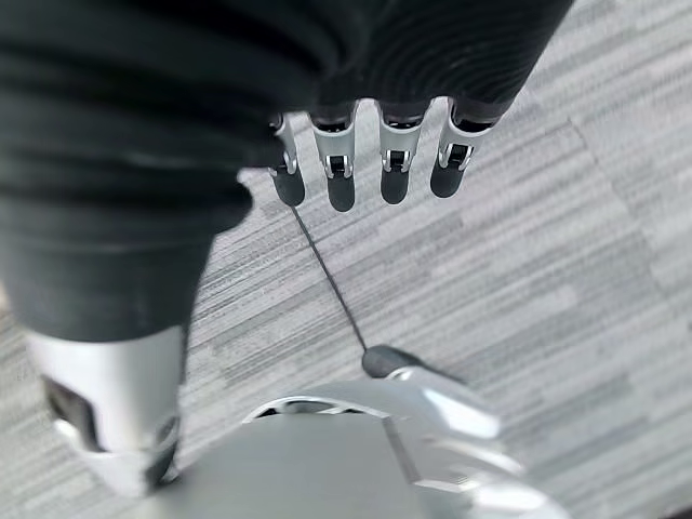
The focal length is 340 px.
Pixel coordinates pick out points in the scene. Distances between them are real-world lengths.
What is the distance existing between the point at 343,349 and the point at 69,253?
1.842 feet

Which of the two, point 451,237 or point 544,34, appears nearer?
point 544,34

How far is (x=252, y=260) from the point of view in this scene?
0.652m

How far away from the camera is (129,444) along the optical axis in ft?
0.261

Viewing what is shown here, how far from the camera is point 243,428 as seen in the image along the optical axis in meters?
0.142

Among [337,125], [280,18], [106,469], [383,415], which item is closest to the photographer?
[280,18]

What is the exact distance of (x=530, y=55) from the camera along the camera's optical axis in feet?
0.235

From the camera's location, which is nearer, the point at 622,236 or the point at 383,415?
the point at 383,415

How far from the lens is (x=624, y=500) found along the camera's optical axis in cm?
51.3

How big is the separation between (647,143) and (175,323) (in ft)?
2.541

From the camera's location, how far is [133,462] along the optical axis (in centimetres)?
8.4

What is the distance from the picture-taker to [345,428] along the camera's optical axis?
149mm

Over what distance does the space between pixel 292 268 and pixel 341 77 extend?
56.6 cm

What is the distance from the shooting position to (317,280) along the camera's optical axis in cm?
62.5

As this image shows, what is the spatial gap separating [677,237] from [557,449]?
1.268 ft

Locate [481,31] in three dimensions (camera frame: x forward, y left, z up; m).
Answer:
(0.060, -0.027, 0.043)

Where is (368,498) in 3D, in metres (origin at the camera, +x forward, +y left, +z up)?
(0.106, -0.012, -0.069)

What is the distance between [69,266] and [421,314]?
0.570 m

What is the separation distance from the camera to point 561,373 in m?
0.546

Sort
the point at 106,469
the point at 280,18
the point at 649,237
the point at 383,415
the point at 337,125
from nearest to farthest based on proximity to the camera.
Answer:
1. the point at 280,18
2. the point at 106,469
3. the point at 337,125
4. the point at 383,415
5. the point at 649,237

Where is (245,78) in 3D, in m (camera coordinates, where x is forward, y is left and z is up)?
(0.046, 0.011, 0.026)

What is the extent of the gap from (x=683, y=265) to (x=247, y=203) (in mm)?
738
